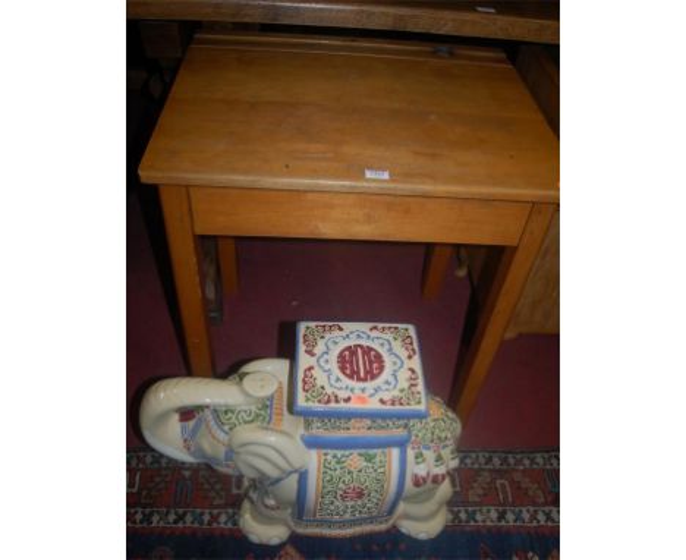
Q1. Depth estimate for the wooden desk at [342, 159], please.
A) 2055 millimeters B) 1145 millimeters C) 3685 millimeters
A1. B)

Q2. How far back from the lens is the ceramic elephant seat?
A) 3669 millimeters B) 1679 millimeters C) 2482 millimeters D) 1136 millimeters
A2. D)

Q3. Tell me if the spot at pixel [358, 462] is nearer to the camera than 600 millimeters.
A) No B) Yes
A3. A)

